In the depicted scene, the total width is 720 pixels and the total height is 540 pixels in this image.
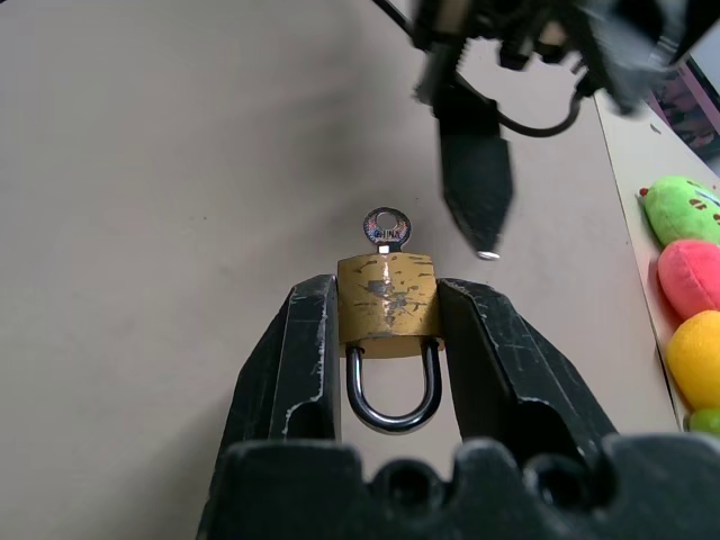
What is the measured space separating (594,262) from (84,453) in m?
0.329

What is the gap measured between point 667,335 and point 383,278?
323 millimetres

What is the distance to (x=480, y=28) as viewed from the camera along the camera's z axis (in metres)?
0.150

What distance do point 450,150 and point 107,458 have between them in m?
0.153

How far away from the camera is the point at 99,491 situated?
11.3 cm

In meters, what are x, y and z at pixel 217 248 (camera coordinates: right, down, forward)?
(-0.050, -0.007, 0.162)

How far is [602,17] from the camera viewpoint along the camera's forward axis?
4.54 inches

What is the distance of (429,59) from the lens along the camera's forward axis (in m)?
0.168

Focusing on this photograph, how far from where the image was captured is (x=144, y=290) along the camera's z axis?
0.141 meters

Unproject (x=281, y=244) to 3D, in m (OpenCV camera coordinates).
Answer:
(-0.030, -0.009, 0.178)

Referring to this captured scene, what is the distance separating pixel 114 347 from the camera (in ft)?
0.426

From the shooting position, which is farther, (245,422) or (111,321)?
(111,321)

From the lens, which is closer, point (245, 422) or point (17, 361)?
point (245, 422)

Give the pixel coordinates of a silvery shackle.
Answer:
(389,395)

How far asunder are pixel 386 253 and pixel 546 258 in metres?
0.213

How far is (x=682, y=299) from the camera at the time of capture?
33.1 cm

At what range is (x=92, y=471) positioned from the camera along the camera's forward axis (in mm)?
114

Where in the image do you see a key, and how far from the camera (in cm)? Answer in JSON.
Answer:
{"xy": [385, 227], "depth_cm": 12.3}

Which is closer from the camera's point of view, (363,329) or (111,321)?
(363,329)
